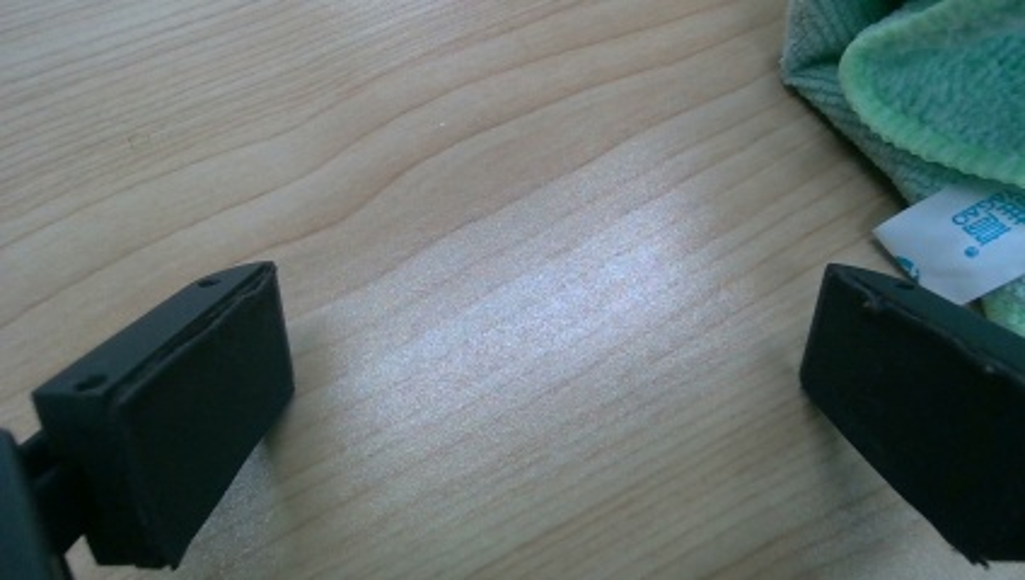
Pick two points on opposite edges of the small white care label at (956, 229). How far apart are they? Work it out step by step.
Actual size ≈ 1.9 cm
Edges: (938, 192), (988, 291)
Apparent size = √((988 − 938)² + (291 − 192)²) = 111 px
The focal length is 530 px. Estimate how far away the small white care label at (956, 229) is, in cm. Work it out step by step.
Depth = focal length × actual size / apparent size = 530 × 1.9 / 111 = 9.1 cm
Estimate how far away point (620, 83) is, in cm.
12.5
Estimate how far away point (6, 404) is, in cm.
9.7
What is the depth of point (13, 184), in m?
0.114
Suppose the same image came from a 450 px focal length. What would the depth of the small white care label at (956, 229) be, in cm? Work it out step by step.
Depth = focal length × actual size / apparent size = 450 × 1.9 / 111 = 7.7 cm
